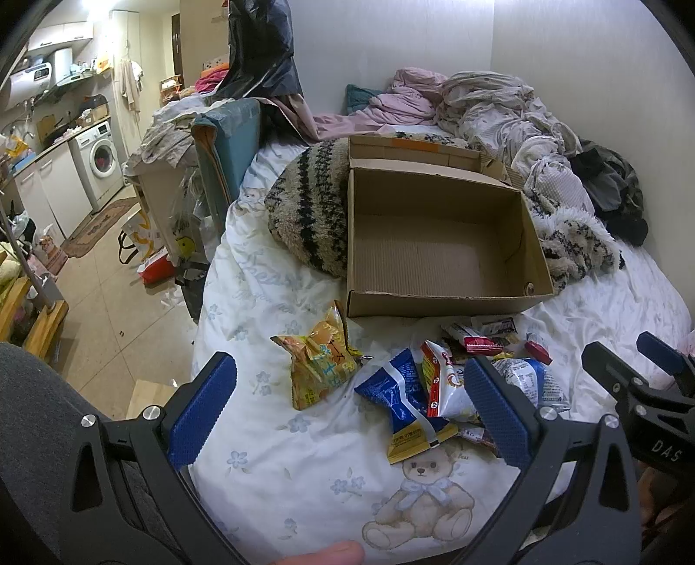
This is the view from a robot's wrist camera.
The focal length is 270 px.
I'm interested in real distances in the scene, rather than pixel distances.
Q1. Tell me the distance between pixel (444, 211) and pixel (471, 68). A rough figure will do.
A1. Roughly 1726 mm

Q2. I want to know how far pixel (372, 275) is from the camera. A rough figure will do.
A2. Roughly 393 mm

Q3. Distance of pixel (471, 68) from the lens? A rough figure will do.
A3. Roughly 1269 mm

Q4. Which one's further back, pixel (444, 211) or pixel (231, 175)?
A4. Pixel (231, 175)

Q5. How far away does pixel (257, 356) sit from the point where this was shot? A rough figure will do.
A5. Roughly 304 mm

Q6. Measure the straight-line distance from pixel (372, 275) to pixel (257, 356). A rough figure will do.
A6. Roughly 198 mm

